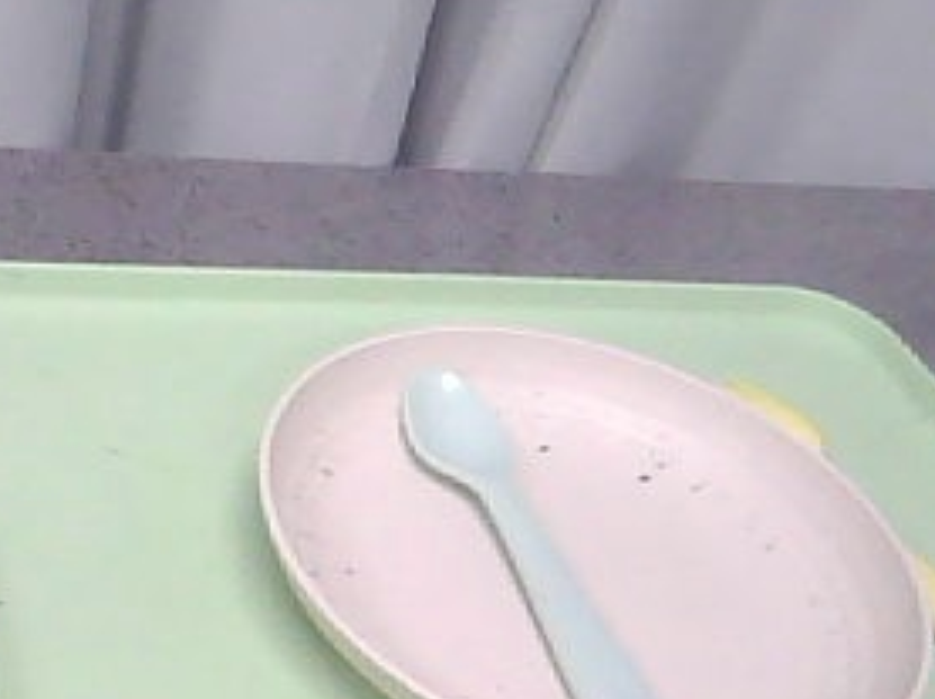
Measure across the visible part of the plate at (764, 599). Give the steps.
Physical size ≈ 19.4 cm
Opposite edges: (265, 441), (920, 693)
Size in the image = √((920 − 265)² + (693 − 441)²) = 702 px
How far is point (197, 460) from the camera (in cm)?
50.7
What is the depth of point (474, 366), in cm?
55.2
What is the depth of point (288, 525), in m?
0.468
